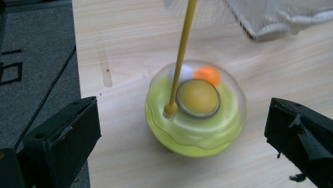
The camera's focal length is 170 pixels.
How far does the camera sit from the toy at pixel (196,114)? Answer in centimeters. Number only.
12.9

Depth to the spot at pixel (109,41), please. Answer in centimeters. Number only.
22.9

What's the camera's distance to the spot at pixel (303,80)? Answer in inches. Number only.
8.7

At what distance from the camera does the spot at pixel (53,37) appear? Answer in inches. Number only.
39.1

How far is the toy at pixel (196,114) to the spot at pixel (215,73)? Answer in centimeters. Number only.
4.4

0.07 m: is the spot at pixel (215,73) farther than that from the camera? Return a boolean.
True

